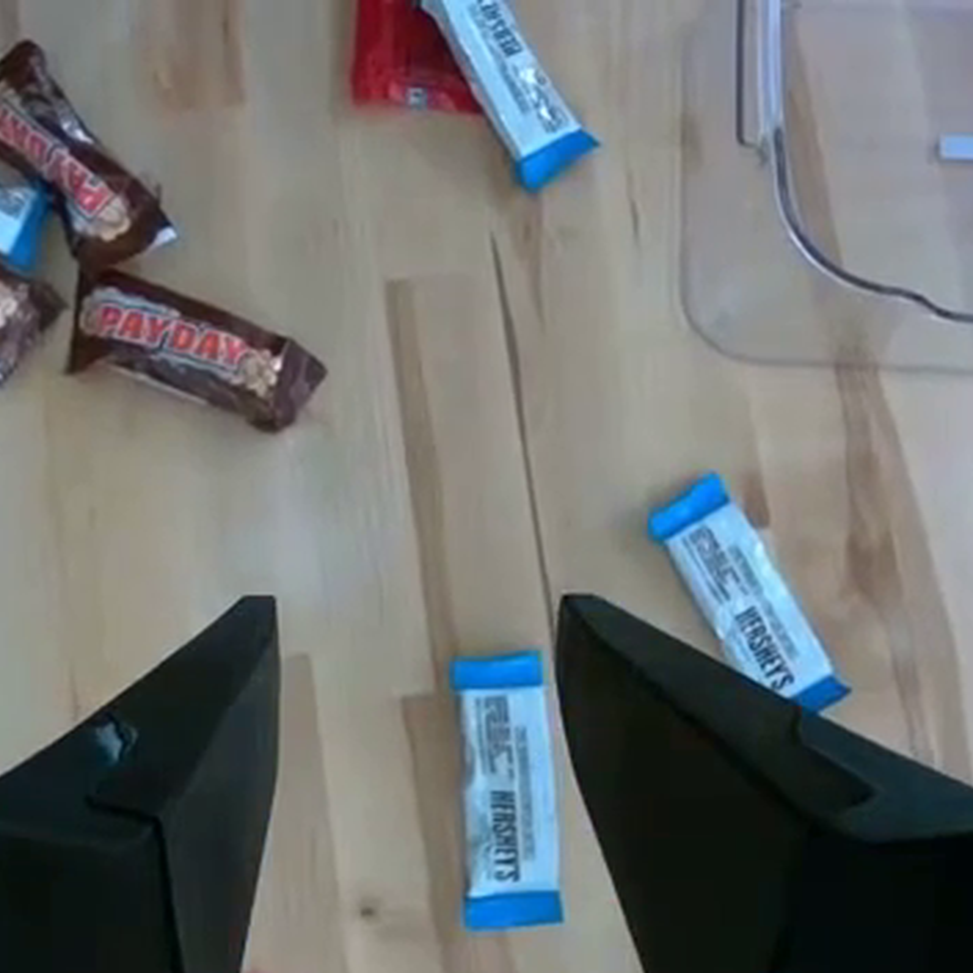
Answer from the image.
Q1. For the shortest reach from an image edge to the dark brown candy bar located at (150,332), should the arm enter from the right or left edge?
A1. left

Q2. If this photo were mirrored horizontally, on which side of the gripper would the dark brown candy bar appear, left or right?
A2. right

